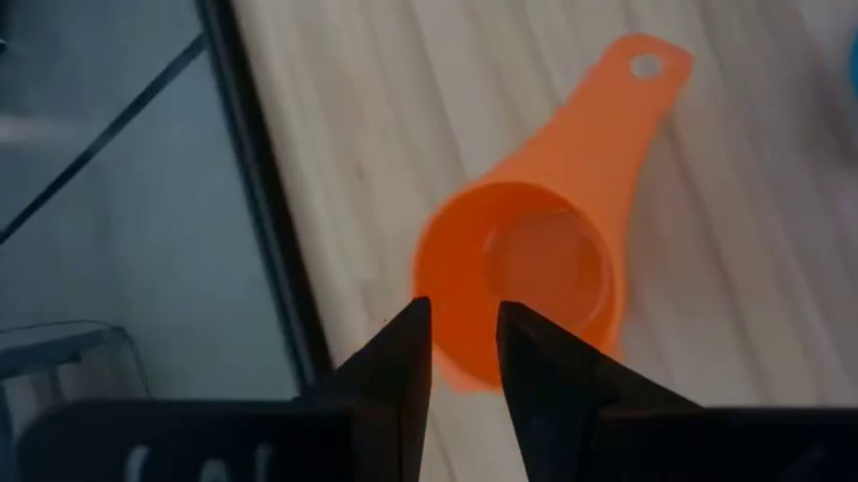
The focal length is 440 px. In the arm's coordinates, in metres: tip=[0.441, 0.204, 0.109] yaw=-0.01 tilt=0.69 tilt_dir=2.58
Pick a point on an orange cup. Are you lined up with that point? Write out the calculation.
Orange cup: pixel (528, 289)
Spot straight below the gripper: (590, 284)
Offset right in the picture ≈ -0.029 m
Offset up in the picture ≈ -0.003 m
Picture right, in the arm's axes = (cos(yaw), sin(yaw)) = (cos(-0.01), sin(-0.01)) = (1.000, -0.010)
Picture up, in the arm's axes = (-sin(yaw), cos(yaw)) = (0.010, 1.000)
Move = offset right * picture right + offset up * picture up = -0.029 * (1.000, -0.010) + (-0.003) * (0.010, 1.000) = (-0.029, -0.003) m
New position = tip + move = (0.441, 0.204) + (-0.029, -0.003) = (0.412, 0.201) m
Length of the move = sqrt((-0.029)^2 + (-0.003)^2) = 0.029 m
Lined up (within 0.02 m)? 0.029 >= 0.02, so no
